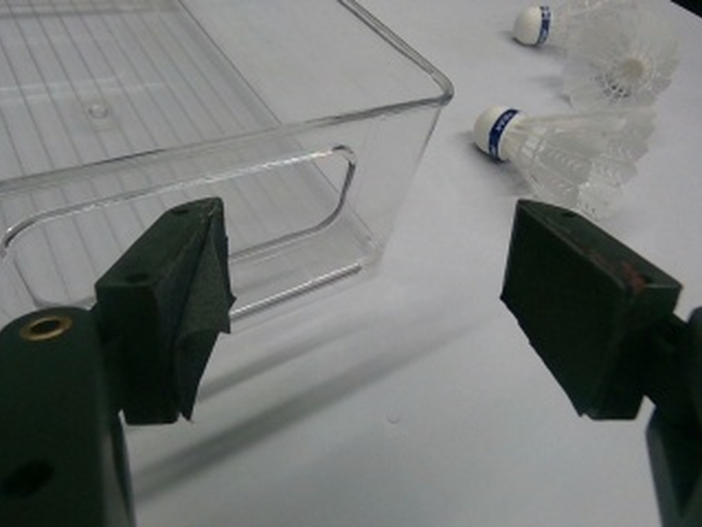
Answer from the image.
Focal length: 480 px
Looking at this photo, is the surface at [663, 284] or the surface at [93, 93] farther from where the picture was taken?
Answer: the surface at [93, 93]
How far away from the viewer does the surface at [139, 249] sit?
Answer: approximately 84mm
what is distance of the surface at [150, 435] to the camera
Answer: approximately 133mm
Checking: how far is the surface at [589, 385] from my camera right now?
Answer: approximately 83mm
